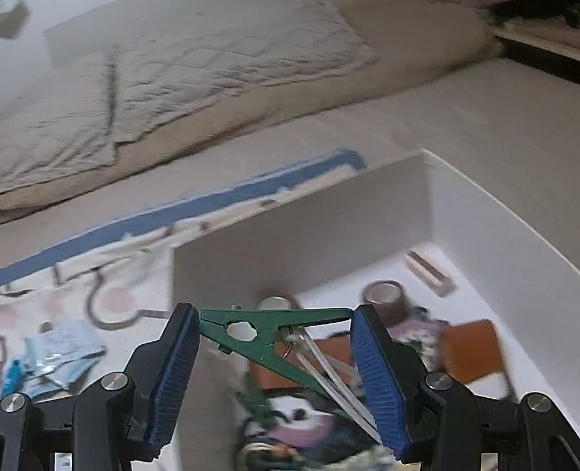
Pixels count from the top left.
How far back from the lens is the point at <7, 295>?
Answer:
The depth is 0.429 meters.
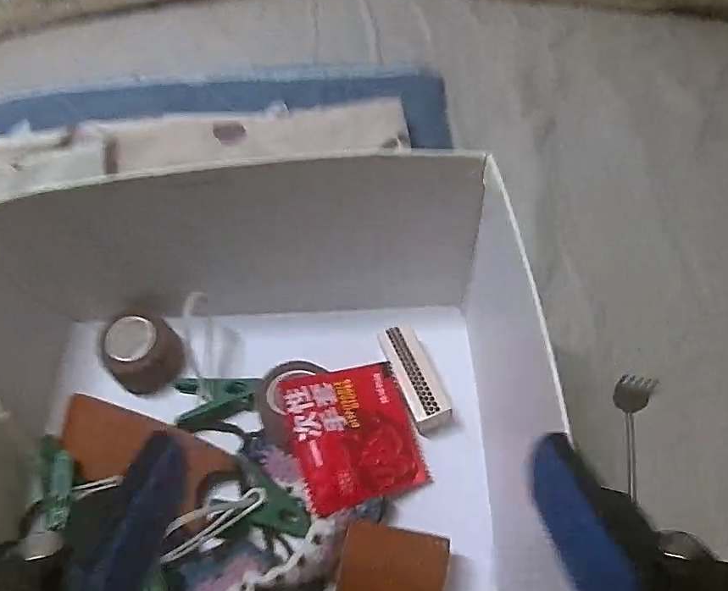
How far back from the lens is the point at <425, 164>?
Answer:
The depth is 0.221 meters.
